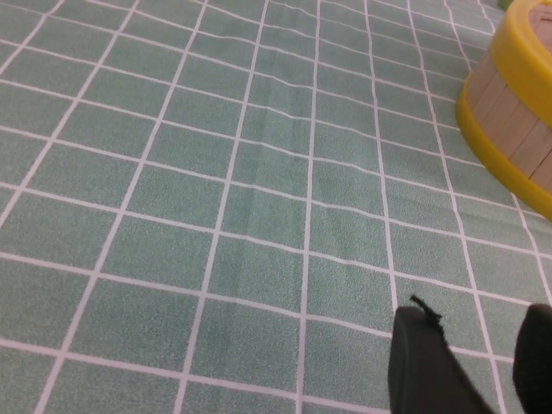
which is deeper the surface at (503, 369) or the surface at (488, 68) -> It's the surface at (488, 68).
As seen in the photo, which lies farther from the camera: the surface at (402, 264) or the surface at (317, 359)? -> The surface at (402, 264) is further away.
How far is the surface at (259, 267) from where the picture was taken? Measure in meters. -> Around 0.256 m.
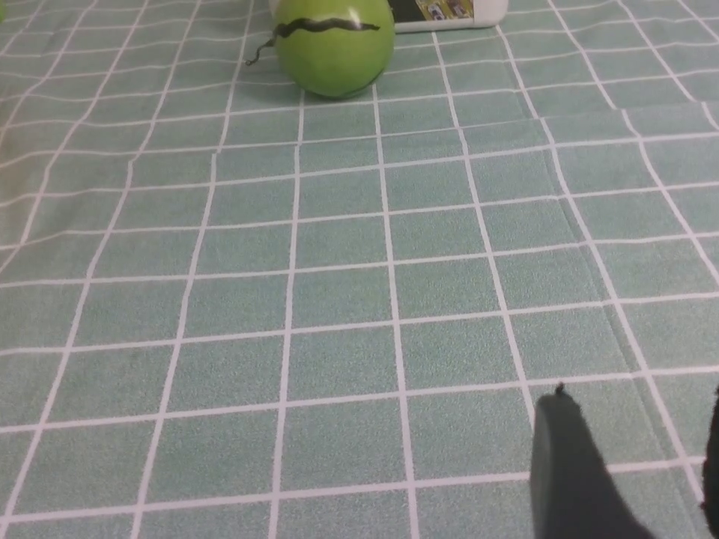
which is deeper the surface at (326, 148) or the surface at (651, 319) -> It's the surface at (326, 148).
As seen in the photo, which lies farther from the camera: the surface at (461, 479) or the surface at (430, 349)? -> The surface at (430, 349) is further away.
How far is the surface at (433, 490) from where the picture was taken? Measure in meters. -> Around 0.241 m.
